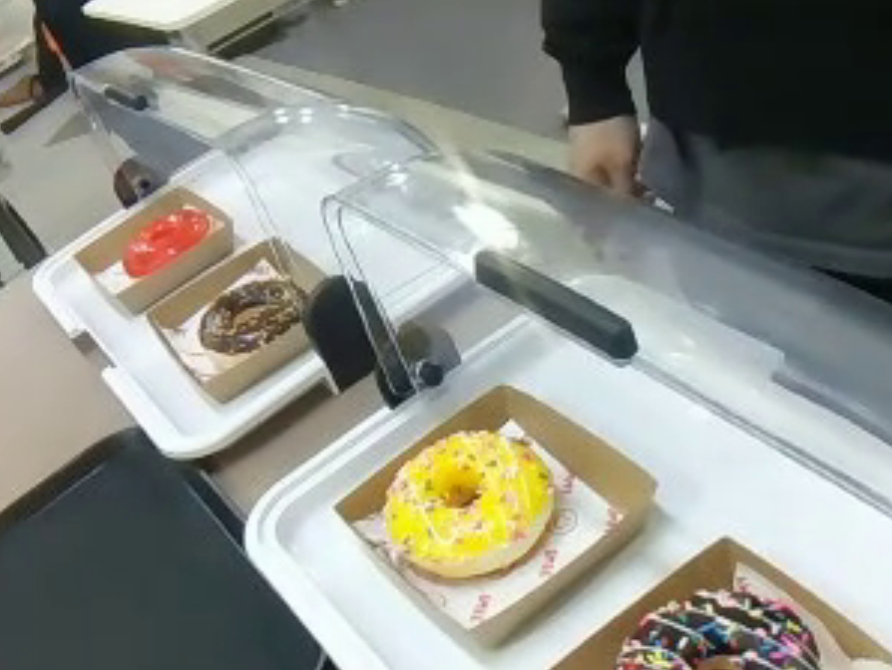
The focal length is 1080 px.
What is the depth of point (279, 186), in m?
0.651
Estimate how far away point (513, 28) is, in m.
3.402
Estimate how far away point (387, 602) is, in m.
0.587
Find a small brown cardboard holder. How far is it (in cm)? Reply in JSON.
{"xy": [513, 593], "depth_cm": 55.9}
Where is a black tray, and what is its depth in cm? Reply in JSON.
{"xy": [94, 653], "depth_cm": 65.7}
